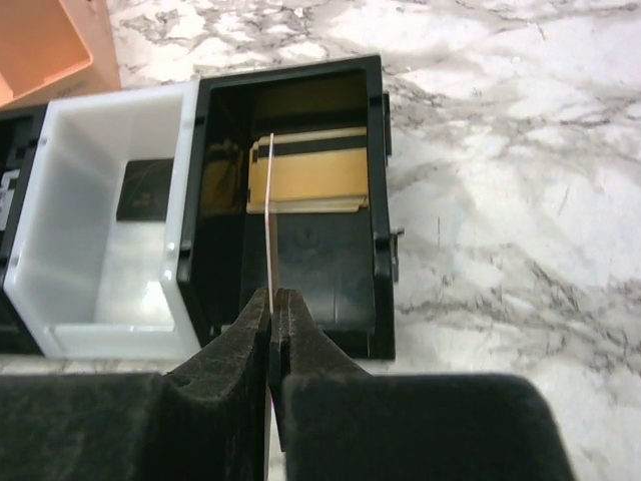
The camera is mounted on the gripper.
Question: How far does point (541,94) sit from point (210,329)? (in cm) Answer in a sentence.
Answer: From point (210,329) to point (541,94) it is 28.7cm.

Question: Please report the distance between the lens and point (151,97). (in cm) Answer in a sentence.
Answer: The camera's distance to point (151,97) comes out to 29.2cm.

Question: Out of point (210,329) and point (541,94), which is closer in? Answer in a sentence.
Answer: When point (210,329) and point (541,94) are compared by distance to the camera, the closer is point (210,329).

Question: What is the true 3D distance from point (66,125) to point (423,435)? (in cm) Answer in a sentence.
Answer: A straight line from point (66,125) to point (423,435) would be 35.4cm long.

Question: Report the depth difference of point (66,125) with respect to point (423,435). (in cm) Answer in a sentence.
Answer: Along the optical axis, point (66,125) is offset behind point (423,435) by 27.8cm.

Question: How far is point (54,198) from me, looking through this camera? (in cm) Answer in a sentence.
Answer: Point (54,198) has a depth from the camera of 29.7cm.

